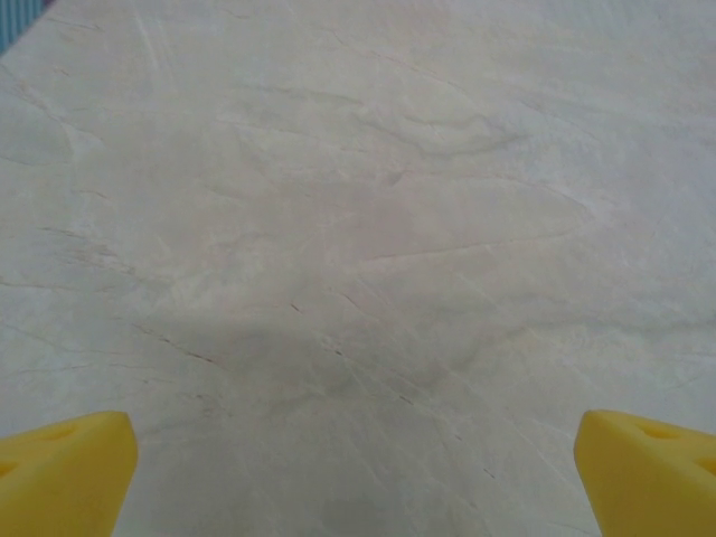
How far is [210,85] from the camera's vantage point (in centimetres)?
26.7

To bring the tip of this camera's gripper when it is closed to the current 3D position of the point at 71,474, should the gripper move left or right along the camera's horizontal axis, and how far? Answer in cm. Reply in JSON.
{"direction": "left", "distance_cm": 4.8}

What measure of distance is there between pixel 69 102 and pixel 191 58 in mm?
77

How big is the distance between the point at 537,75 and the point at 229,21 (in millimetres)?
211

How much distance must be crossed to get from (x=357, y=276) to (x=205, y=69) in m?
0.18

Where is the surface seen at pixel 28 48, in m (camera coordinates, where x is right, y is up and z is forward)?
(-0.209, 0.143, 0.281)

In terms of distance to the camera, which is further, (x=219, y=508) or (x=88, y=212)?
(x=88, y=212)

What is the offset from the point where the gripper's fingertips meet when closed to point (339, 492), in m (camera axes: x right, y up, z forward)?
(-0.005, -0.044, 0.062)

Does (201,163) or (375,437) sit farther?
(201,163)

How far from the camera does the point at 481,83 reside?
0.899 ft

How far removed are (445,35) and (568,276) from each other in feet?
0.64

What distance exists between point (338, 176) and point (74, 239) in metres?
0.13

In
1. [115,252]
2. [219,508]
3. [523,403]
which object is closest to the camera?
[219,508]

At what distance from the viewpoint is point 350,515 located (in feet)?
0.49

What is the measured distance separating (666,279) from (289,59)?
0.25m

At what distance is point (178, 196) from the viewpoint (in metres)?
0.22

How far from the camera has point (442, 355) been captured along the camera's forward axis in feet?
0.60

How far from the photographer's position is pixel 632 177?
0.24 metres

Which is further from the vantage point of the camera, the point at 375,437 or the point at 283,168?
the point at 283,168

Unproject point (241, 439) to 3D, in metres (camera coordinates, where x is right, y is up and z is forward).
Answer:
(-0.041, -0.063, 0.163)

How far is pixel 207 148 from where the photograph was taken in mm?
239

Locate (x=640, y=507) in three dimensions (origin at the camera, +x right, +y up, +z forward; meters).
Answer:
(0.050, -0.041, 0.075)

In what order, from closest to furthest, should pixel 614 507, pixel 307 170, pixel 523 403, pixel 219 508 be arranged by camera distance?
pixel 614 507 < pixel 219 508 < pixel 523 403 < pixel 307 170

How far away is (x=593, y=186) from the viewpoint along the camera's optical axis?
233mm

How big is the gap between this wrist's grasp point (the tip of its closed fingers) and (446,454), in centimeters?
8.4

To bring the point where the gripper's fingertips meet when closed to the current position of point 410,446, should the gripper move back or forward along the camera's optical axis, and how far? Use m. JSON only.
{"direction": "forward", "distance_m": 0.070}

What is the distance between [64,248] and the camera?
0.20m
